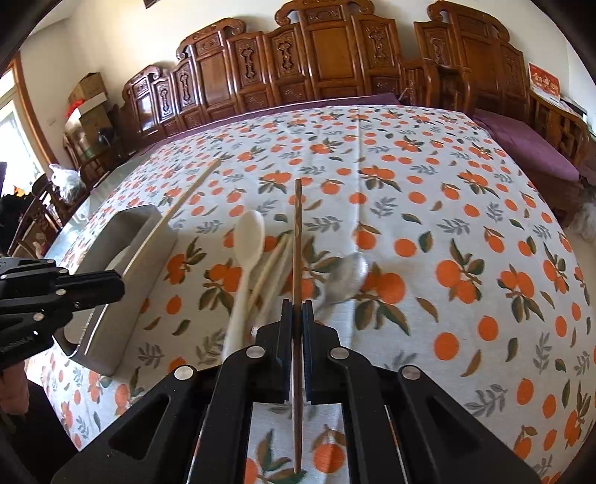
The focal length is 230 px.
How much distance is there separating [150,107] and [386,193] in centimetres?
187.2

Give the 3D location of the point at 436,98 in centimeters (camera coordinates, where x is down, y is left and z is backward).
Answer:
(-43.9, -40.2, -45.8)

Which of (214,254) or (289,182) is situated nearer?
(214,254)

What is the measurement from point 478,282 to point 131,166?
3.252 ft

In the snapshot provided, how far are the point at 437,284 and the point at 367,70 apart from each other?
1.17 meters

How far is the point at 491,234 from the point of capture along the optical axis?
172mm

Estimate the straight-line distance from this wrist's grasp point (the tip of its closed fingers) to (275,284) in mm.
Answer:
67

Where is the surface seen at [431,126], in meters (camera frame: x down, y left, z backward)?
(-0.249, -0.270, -0.351)

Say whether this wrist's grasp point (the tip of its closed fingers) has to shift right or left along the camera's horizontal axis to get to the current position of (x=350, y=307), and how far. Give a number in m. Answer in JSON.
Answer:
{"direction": "right", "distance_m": 0.039}

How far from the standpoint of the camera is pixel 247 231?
22.4 cm

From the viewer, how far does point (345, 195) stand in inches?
9.93

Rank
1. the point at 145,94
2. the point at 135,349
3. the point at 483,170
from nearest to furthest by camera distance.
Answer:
the point at 135,349 < the point at 483,170 < the point at 145,94

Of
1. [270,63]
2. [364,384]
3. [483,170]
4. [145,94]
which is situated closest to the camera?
[364,384]

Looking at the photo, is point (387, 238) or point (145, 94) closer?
point (387, 238)

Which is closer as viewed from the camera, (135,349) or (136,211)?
(135,349)

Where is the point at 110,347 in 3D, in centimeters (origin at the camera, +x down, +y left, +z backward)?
(9.5, 18.5, -15.5)

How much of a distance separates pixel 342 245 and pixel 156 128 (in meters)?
1.84

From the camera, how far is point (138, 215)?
0.26 meters

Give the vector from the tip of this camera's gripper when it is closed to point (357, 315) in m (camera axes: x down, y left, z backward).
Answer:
(0.011, -0.043, -0.031)

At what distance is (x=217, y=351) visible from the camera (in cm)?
16.2

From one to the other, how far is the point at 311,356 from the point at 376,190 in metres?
0.22

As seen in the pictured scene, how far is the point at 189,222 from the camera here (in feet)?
0.94

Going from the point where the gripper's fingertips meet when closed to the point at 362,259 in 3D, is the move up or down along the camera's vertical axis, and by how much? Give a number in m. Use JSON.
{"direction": "up", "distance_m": 0.030}

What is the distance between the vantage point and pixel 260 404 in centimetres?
13.0

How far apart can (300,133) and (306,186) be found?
19.7 centimetres

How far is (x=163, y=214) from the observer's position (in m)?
0.33

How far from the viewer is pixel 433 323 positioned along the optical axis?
0.459 ft
